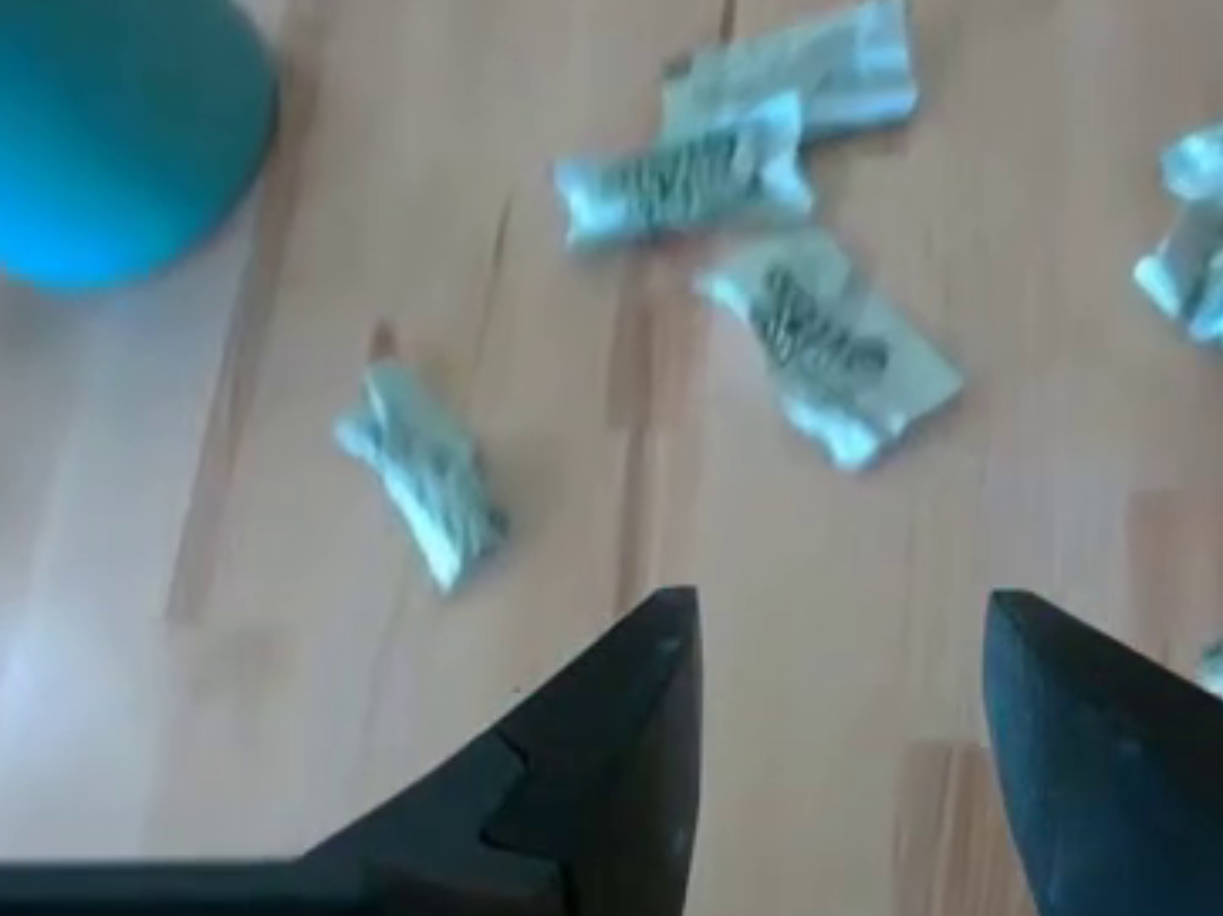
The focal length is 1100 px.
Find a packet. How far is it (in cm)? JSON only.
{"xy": [866, 380], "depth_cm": 22.7}
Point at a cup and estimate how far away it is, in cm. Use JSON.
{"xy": [42, 109], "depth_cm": 24.2}
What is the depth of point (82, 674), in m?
0.260
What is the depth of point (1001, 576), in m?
0.211
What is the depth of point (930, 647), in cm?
21.1
